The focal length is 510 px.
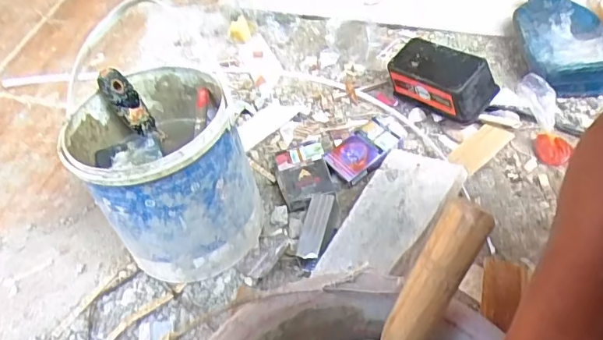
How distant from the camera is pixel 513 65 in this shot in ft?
2.534

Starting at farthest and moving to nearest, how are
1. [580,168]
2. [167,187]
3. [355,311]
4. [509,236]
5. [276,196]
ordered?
[276,196] → [509,236] → [167,187] → [355,311] → [580,168]

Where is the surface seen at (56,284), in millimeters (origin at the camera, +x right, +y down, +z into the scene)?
(-311, 145, 648)

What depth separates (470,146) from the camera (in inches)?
25.98

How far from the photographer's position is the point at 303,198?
634 millimetres

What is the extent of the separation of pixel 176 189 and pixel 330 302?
196mm

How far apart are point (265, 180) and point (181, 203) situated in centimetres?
19.9

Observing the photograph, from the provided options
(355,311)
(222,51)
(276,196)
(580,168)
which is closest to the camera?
(580,168)

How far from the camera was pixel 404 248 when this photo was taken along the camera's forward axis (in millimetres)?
555

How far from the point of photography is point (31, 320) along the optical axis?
24.45 inches

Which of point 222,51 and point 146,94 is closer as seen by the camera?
point 146,94

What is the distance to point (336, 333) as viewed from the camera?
1.332 ft

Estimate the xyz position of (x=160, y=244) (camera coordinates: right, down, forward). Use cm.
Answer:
(-15.1, 8.0, 54.7)

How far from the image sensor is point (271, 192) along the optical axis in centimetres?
67.6

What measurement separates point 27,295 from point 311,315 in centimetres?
43.5

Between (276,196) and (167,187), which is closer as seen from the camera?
(167,187)

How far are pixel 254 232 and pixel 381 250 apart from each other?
155mm

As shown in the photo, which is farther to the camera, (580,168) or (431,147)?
(431,147)

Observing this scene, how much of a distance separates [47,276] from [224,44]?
18.11 inches

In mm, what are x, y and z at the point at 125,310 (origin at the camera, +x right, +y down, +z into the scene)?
(-202, 162, 587)

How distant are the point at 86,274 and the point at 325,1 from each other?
0.762 m

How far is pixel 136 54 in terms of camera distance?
90.0 centimetres

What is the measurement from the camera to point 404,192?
60.7cm
